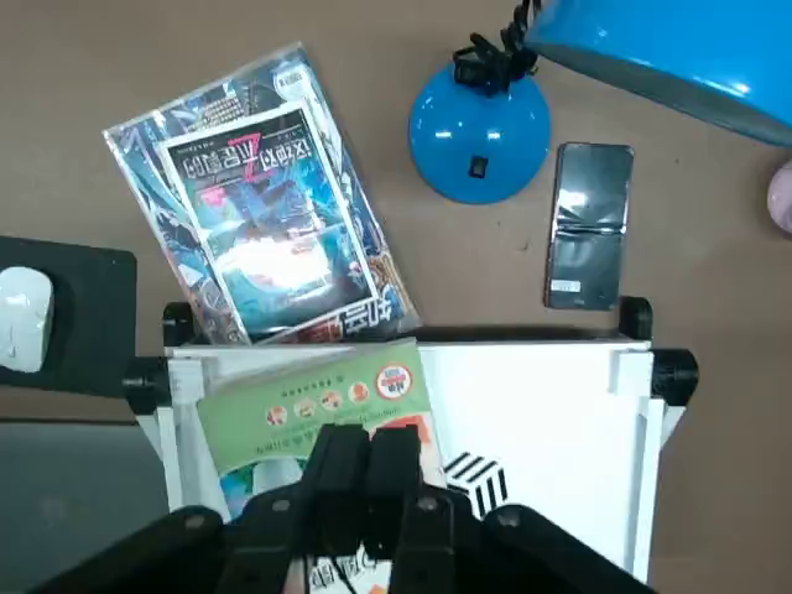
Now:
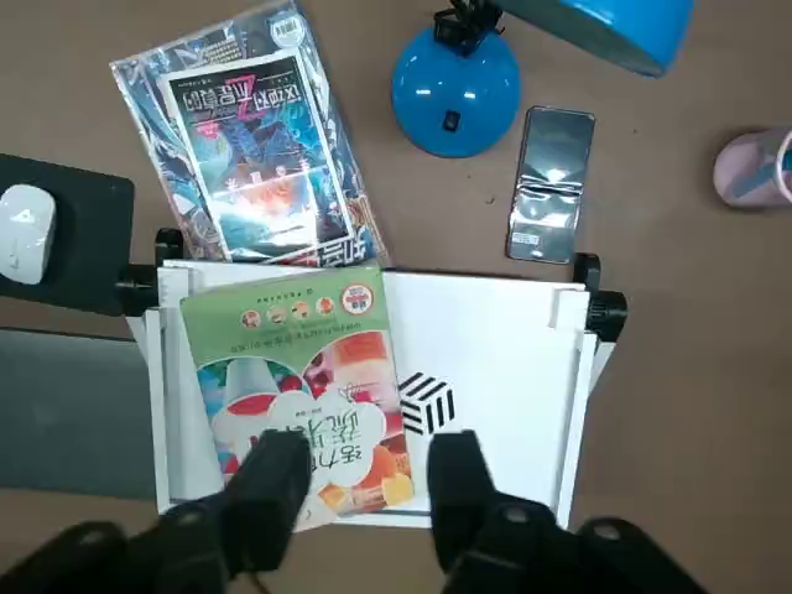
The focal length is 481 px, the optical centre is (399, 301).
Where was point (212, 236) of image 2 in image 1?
[223, 307]
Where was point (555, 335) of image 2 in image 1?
[615, 401]
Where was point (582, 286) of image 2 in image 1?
[643, 346]
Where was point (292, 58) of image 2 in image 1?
[299, 111]
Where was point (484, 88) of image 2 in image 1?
[511, 127]
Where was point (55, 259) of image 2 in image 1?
[54, 343]
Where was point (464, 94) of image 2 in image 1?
[488, 135]
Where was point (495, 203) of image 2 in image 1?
[529, 249]
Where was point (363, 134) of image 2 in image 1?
[380, 185]
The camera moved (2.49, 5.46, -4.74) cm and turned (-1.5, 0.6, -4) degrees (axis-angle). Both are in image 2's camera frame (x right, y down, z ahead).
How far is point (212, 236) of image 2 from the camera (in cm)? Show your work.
Match in image 1: (223, 307)
Lens distortion: small
With the camera's turn undone = (223, 307) rotated by (1.5, -0.6, 4) degrees = (218, 282)
Shift in y = 282 - 236 = 46 px
Pixels from centre = 282 - 301 = -19 px
Depth = (focal length × move down - pixels from centre × move ahead) / shift = (481 × 5.46 - (-19) × (-4.74)) / 46 = (2626.26 - 90.06) / 46 = 2536.2 / 46 = 55.1 cm
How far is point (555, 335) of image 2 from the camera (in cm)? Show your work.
Match in image 1: (615, 401)
Lens distortion: small
With the camera's turn undone = (615, 401) rotated by (1.5, -0.6, 4) degrees = (601, 402)
Shift in y = 402 - 335 = 67 px
Pixels from centre = 402 - 301 = 101 px
Depth = (focal length × move down - pixels from centre × move ahead) / shift = (481 × 5.46 - 101 × (-4.74)) / 67 = (2626.26 - (-478.74)) / 67 = 3105 / 67 = 46.3 cm
